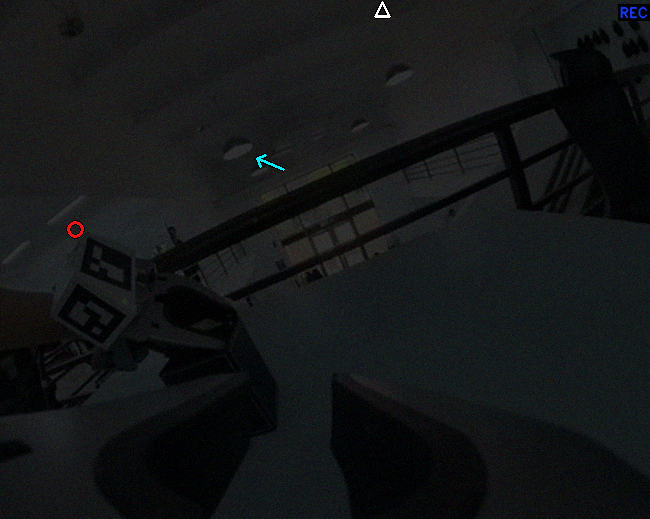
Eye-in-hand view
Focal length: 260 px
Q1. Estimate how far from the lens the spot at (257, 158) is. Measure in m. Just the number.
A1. 6.2

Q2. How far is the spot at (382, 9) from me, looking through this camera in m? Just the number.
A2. 3.5

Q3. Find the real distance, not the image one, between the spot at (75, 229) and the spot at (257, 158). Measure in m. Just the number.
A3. 4.6

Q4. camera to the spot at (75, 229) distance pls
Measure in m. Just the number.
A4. 4.1

